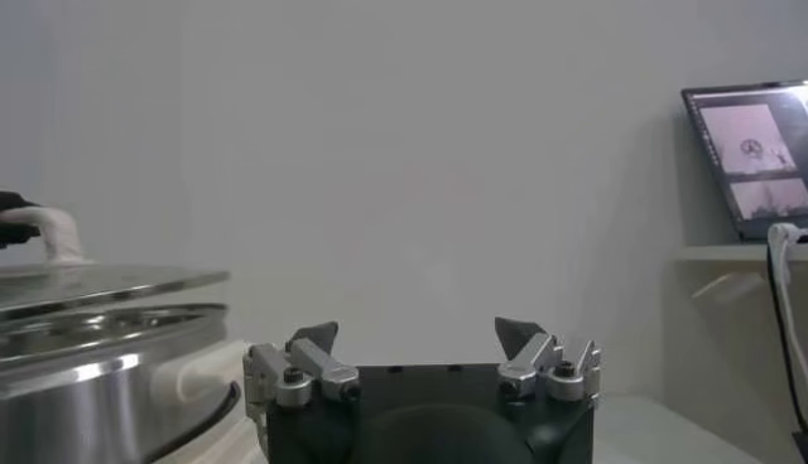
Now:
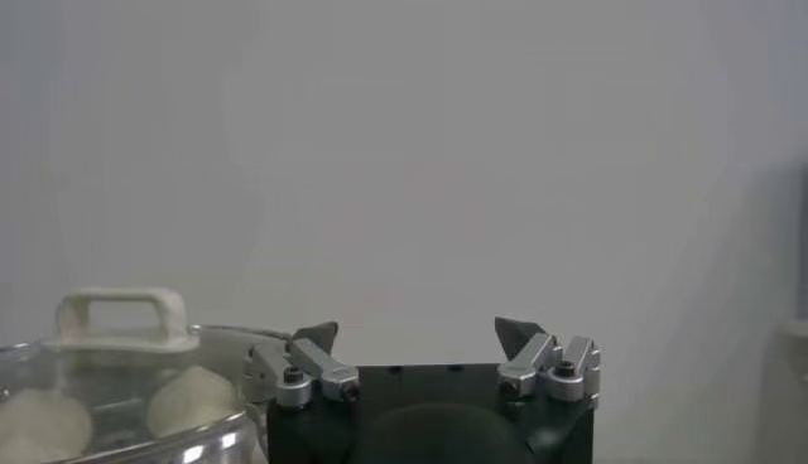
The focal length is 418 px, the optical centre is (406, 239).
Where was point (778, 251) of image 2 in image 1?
[662, 191]
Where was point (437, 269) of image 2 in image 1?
[362, 239]
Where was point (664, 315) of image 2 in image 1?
[576, 259]
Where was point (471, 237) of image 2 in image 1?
[392, 205]
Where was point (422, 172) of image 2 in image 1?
[338, 146]
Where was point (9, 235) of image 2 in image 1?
out of view
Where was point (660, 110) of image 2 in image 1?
[550, 73]
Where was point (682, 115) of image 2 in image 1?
[569, 76]
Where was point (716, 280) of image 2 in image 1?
[615, 222]
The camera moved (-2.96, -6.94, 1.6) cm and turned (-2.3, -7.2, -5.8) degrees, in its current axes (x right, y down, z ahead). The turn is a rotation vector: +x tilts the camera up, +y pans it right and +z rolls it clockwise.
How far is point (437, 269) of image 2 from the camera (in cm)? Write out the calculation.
Match in image 1: (362, 239)
Lens distortion: small
With the camera's turn undone = (362, 239) rotated by (2.3, 7.2, 5.8) degrees = (416, 220)
Shift in y = 220 - 269 = -49 px
Pixels from centre = 220 - 239 = -19 px
Depth = (focal length × move down - pixels from centre × move ahead) / shift = (418 × (-6.94) - (-19) × 1.6) / (-49) = (-2900.92 - (-30.4)) / (-49) = -2870.52 / (-49) = 58.6 cm
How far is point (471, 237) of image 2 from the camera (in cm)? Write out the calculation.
Match in image 1: (392, 205)
Lens distortion: small
With the camera's turn undone = (392, 205) rotated by (2.3, 7.2, 5.8) degrees = (449, 189)
Shift in y = 189 - 237 = -48 px
Pixels from centre = 189 - 239 = -50 px
Depth = (focal length × move down - pixels from centre × move ahead) / shift = (418 × (-6.94) - (-50) × 1.6) / (-48) = (-2900.92 - (-80)) / (-48) = -2820.92 / (-48) = 58.8 cm
